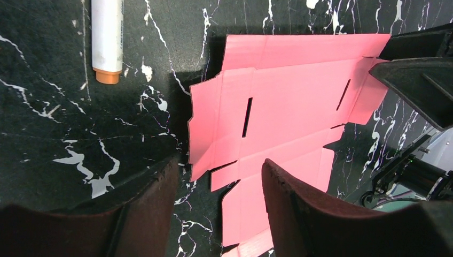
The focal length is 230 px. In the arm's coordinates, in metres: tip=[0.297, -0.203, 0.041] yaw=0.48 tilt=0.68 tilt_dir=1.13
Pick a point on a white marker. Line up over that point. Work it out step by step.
White marker: at (107, 37)
Spot straight below the gripper: (208, 148)
Offset right in the picture ≈ -0.048 m
Offset up in the picture ≈ 0.074 m
Picture right, in the arm's axes = (cos(yaw), sin(yaw)) = (cos(0.48), sin(0.48)) = (0.887, 0.462)
Picture up, in the arm's axes = (-sin(yaw), cos(yaw)) = (-0.462, 0.887)
Move = offset right × picture right + offset up × picture up = -0.048 × (0.887, 0.462) + 0.074 × (-0.462, 0.887) = (-0.077, 0.043) m
Goal = tip + move = (0.297, -0.203) + (-0.077, 0.043) = (0.220, -0.160) m
Length of the move = √((-0.077)² + 0.043²) = 0.088 m
Already lined up (within 0.02 m)? 0.088 ≥ 0.02, so no
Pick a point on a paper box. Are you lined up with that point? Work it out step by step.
Paper box: at (288, 107)
Spot straight below the gripper: (208, 148)
Offset right in the picture ≈ 0.080 m
Offset up in the picture ≈ 0.011 m
Picture right, in the arm's axes = (cos(yaw), sin(yaw)) = (cos(0.48), sin(0.48)) = (0.887, 0.462)
Picture up, in the arm's axes = (-sin(yaw), cos(yaw)) = (-0.462, 0.887)
Move = offset right × picture right + offset up × picture up = 0.080 × (0.887, 0.462) + 0.011 × (-0.462, 0.887) = (0.066, 0.047) m
Goal = tip + move = (0.297, -0.203) + (0.066, 0.047) = (0.363, -0.156) m
Length of the move = √(0.066² + 0.047²) = 0.081 m
Lined up (within 0.02 m)? 0.081 ≥ 0.02, so no
